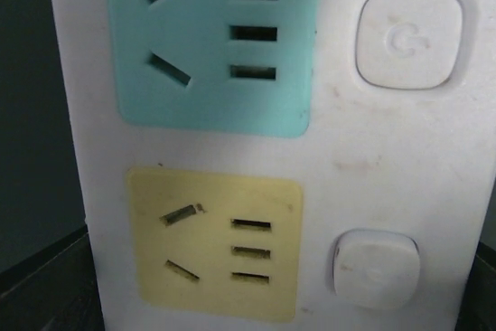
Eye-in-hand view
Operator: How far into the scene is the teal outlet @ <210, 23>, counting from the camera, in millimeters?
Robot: About 61mm
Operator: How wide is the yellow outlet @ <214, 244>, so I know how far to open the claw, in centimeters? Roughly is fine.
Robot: About 4cm
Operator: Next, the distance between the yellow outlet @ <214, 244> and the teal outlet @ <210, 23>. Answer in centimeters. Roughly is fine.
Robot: About 5cm
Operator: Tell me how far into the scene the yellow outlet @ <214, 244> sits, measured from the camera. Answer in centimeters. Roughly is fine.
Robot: About 7cm
